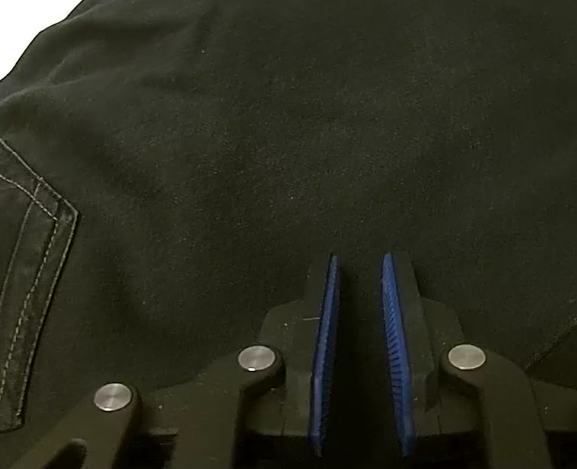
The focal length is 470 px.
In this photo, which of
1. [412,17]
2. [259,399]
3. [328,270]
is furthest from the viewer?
[412,17]

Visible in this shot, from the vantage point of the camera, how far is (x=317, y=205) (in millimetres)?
132

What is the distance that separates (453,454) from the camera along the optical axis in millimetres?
70

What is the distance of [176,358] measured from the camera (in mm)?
123

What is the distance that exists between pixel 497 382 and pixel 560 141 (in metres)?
0.086

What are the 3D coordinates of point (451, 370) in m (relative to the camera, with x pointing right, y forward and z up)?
(0.027, 0.075, -0.024)

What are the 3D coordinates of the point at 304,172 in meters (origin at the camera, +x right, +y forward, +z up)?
(0.005, 0.137, 0.018)

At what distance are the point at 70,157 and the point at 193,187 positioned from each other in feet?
0.206

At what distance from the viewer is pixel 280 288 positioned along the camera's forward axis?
12.5 centimetres

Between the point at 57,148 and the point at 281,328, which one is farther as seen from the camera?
the point at 57,148

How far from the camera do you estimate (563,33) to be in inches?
5.33

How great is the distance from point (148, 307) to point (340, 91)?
0.299 feet

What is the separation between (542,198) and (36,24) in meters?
0.295

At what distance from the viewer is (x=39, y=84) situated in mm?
198

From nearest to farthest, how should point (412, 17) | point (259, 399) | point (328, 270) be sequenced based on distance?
point (259, 399) < point (328, 270) < point (412, 17)

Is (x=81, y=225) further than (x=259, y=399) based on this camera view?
Yes

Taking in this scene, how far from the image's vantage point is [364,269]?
121 mm

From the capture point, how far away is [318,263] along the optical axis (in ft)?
0.374

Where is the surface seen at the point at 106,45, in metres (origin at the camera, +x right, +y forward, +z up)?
(-0.088, 0.194, 0.083)

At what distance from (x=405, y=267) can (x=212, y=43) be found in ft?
0.392

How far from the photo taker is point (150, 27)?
0.187 meters

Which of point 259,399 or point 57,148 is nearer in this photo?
point 259,399

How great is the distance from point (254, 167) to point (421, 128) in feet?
0.171
